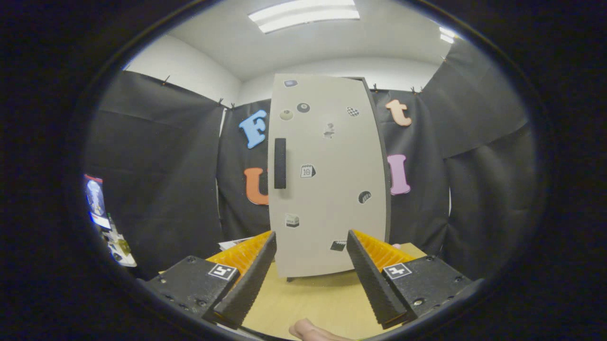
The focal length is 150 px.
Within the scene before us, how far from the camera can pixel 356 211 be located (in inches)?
15.43

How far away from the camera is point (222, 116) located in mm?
1178

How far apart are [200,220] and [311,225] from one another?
0.947 metres

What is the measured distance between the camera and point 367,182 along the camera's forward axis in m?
0.408

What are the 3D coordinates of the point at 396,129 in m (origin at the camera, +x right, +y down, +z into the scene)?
(0.659, -0.369, 0.961)

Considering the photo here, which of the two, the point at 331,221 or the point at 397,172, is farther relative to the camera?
the point at 397,172

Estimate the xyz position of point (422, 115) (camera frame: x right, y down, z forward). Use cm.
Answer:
(92.9, -52.5, 88.9)

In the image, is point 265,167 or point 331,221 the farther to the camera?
point 265,167

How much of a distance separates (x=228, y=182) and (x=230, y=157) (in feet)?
0.726

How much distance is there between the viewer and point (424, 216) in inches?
31.29

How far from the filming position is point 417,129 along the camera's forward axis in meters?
0.890

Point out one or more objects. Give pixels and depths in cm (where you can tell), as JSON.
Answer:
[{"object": "wooden table", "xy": [308, 298]}, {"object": "dark vertical handle", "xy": [280, 163]}, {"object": "tall pale grey shoe cabinet", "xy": [326, 179], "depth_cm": 39.1}]

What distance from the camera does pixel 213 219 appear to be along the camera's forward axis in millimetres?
947

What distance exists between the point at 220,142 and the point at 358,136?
1.147m

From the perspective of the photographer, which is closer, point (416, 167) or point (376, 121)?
point (376, 121)

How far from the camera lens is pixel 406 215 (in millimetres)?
855

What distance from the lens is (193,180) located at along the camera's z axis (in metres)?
0.861

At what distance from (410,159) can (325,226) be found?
35.17 inches
